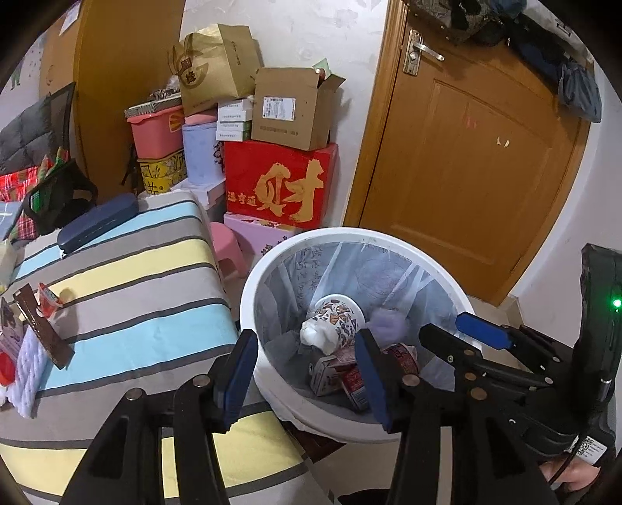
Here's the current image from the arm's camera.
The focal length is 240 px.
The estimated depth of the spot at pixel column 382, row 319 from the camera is 32 cm.
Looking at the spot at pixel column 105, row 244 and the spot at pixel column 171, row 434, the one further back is the spot at pixel column 105, row 244.
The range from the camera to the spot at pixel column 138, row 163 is 75 cm.
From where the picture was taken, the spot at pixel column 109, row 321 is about 16 cm away.
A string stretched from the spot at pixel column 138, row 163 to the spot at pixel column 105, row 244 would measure 82 cm.
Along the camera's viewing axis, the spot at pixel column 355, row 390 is 22 cm out.
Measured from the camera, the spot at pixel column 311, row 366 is 28 cm away.
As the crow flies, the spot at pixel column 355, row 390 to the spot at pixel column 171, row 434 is 18 cm.
